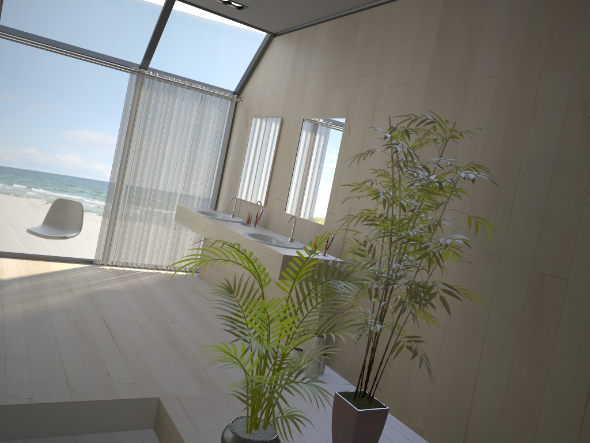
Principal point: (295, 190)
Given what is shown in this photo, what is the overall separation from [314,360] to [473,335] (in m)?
1.14

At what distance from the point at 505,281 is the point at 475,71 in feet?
4.04

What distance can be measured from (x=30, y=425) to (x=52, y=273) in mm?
2528

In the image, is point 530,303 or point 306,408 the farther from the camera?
point 306,408

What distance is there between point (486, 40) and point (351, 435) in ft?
7.45

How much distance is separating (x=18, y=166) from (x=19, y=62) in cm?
281

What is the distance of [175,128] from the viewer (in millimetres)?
5521

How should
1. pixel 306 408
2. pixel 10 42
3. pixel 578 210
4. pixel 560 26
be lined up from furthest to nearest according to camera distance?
1. pixel 10 42
2. pixel 306 408
3. pixel 560 26
4. pixel 578 210

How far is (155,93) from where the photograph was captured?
17.7 ft

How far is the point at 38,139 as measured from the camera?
556 inches

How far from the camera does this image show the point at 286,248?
3819mm

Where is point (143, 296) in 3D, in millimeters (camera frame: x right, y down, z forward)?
(-1357, 945, 4557)

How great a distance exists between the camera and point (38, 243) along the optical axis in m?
14.4

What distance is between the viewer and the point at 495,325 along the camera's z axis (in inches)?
103

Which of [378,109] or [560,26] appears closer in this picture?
[560,26]

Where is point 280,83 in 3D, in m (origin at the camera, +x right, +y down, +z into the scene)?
(-0.15, -1.07, 5.10)

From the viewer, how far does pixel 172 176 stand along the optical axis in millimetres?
5559

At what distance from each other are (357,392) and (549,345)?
930mm

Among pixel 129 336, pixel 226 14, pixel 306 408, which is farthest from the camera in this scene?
pixel 226 14

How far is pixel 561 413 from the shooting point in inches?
89.3

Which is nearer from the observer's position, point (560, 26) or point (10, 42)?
point (560, 26)

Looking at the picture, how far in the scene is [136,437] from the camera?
103 inches

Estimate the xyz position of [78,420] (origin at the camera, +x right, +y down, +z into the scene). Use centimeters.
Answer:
(-108, 114, 254)
